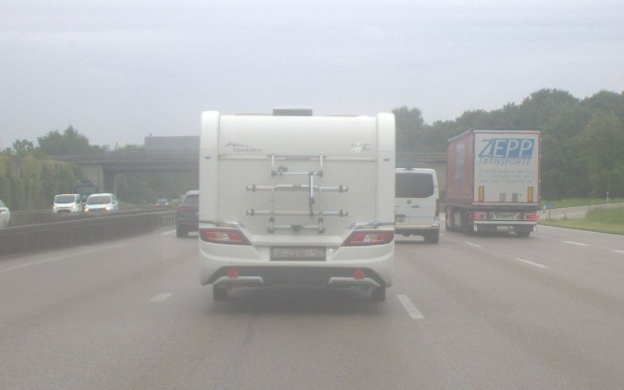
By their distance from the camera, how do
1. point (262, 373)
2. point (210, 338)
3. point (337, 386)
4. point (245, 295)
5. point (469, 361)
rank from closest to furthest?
point (337, 386)
point (262, 373)
point (469, 361)
point (210, 338)
point (245, 295)

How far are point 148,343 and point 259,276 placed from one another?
417cm

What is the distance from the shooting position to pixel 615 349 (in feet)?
64.6

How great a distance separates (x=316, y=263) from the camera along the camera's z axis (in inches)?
944

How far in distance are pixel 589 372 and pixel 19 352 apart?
5.26 meters

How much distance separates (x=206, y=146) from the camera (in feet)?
78.2

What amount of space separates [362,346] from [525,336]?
230cm

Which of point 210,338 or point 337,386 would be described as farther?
point 210,338

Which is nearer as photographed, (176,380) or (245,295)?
(176,380)

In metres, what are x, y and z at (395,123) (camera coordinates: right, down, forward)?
(0.99, -0.85, 24.19)

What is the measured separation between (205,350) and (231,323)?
404cm

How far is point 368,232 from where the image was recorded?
24.0 metres

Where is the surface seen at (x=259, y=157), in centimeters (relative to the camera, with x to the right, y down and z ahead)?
(-63, -44, 2405)

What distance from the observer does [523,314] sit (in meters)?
25.5

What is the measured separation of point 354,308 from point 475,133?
49020 mm

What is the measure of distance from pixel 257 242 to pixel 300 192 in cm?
77

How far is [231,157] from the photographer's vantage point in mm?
24007

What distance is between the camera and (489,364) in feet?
59.0

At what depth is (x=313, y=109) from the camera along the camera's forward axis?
24355mm

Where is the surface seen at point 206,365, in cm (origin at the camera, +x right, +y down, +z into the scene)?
(-92, 147, 1764)

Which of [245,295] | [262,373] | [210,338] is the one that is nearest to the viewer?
[262,373]

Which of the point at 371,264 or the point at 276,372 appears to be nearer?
the point at 276,372

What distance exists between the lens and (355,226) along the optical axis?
2407 cm
